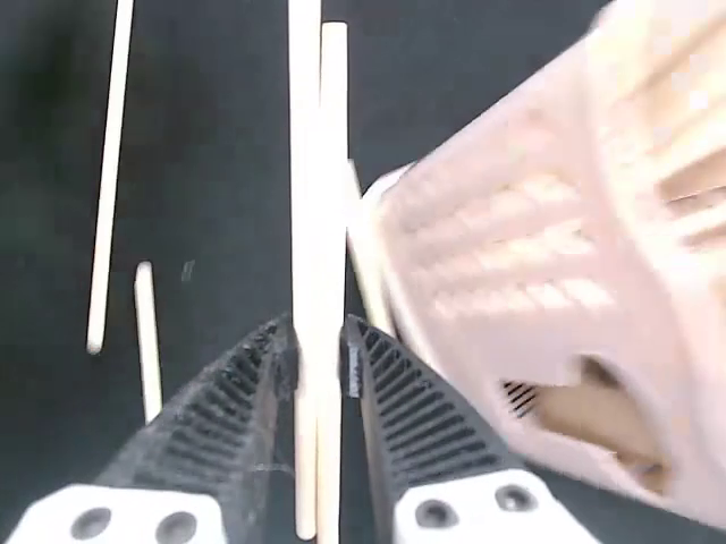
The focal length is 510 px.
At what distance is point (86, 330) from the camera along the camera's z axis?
21.4 cm

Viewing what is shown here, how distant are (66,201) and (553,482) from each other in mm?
271

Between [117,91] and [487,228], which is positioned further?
[117,91]

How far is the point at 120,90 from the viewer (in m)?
0.229

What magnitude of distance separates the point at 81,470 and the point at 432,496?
18.4cm

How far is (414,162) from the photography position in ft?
0.892

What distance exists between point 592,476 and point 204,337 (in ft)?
0.536

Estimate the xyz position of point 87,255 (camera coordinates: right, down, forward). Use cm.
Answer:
(-11.3, -0.4, 21.8)

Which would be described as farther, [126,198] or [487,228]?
[126,198]

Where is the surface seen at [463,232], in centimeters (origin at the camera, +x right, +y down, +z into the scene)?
(3.9, -1.1, 18.7)

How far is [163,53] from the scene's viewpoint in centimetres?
23.6

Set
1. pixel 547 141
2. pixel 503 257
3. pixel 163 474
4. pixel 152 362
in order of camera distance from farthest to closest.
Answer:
pixel 152 362 → pixel 503 257 → pixel 547 141 → pixel 163 474

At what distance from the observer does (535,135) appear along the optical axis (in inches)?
5.46

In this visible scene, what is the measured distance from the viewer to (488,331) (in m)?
0.199

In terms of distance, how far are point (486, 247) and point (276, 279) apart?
10.5cm

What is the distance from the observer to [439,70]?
0.284 m

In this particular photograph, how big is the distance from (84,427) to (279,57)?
188 mm

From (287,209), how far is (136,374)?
0.099 m

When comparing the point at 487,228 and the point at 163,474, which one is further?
the point at 487,228

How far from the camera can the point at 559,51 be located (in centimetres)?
31.2

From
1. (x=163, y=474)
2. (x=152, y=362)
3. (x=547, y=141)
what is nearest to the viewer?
(x=163, y=474)

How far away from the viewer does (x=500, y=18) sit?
0.991 ft

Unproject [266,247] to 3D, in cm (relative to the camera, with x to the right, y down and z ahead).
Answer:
(-4.3, -0.8, 24.2)
